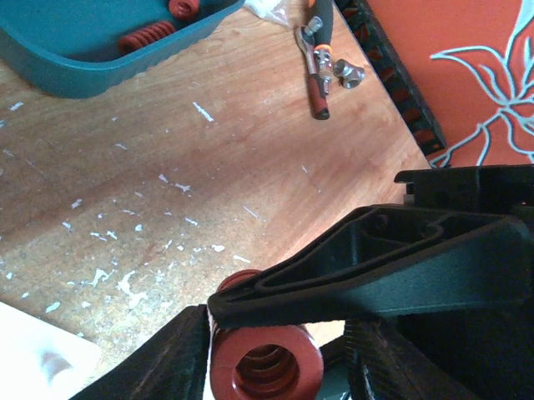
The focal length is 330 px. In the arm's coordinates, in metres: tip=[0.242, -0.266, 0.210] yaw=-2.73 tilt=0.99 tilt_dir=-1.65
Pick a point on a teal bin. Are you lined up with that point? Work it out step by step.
Teal bin: at (58, 43)
Going straight down, the gripper lands at: (275, 318)
Error right in the image ≈ -0.092 m
Error up in the image ≈ 0.222 m
Image right, in the arm's axes = (cos(yaw), sin(yaw)) = (cos(-2.73), sin(-2.73)) = (-0.916, -0.400)
Image up, in the arm's axes = (-sin(yaw), cos(yaw)) = (0.400, -0.916)
Move = error right * image right + error up * image up = -0.092 * (-0.916, -0.400) + 0.222 * (0.400, -0.916) = (0.173, -0.167) m
Goal = tip + move = (0.242, -0.266) + (0.173, -0.167) = (0.415, -0.433) m
Distance to move = sqrt(0.173^2 + (-0.167)^2) = 0.240 m
Lined up (within 0.02 m)? 0.240 >= 0.02, so no
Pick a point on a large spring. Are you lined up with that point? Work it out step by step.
Large spring: at (151, 33)
Going straight down, the gripper lands at: (275, 318)
Error right in the image ≈ -0.027 m
Error up in the image ≈ 0.252 m
Image right, in the arm's axes = (cos(yaw), sin(yaw)) = (cos(-2.73), sin(-2.73)) = (-0.916, -0.400)
Image up, in the arm's axes = (-sin(yaw), cos(yaw)) = (0.400, -0.916)
Move = error right * image right + error up * image up = -0.027 * (-0.916, -0.400) + 0.252 * (0.400, -0.916) = (0.126, -0.220) m
Goal = tip + move = (0.242, -0.266) + (0.126, -0.220) = (0.368, -0.486) m
Distance to move = sqrt(0.126^2 + (-0.220)^2) = 0.254 m
Lined up (within 0.02 m)? 0.254 >= 0.02, so no
